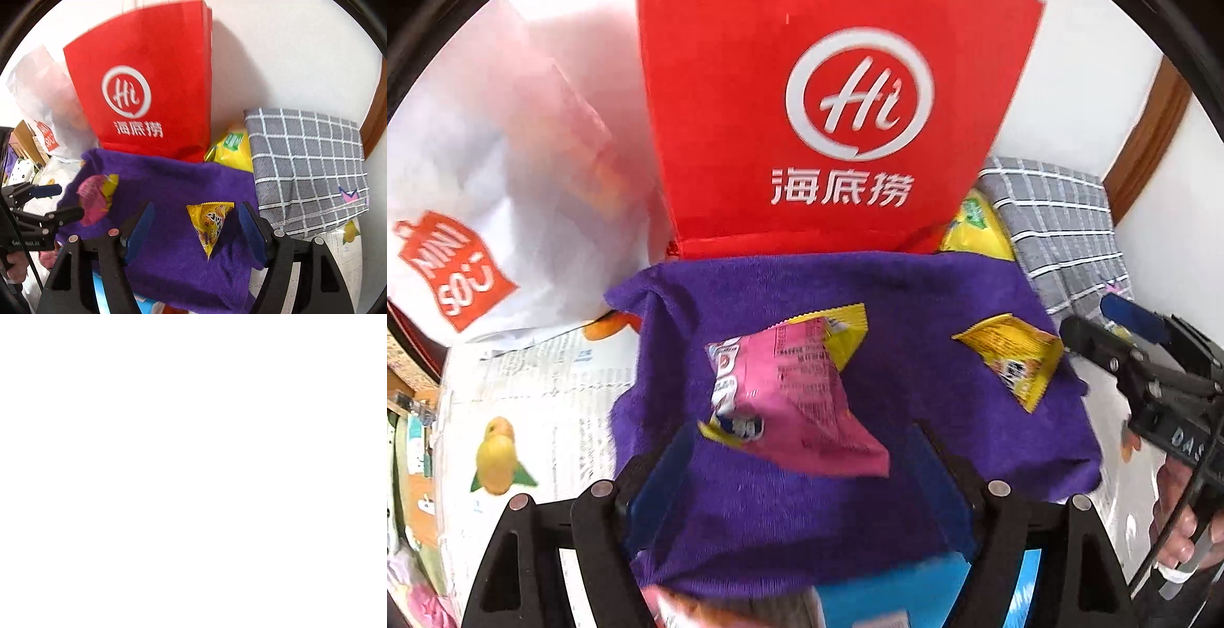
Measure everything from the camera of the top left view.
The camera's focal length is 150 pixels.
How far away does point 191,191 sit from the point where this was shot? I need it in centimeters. 24
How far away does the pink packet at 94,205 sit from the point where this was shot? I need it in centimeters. 17
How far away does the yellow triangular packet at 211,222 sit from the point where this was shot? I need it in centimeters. 17
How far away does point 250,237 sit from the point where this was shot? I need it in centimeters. 8
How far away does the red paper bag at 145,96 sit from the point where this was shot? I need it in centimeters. 18
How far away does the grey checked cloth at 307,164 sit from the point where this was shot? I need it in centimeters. 21
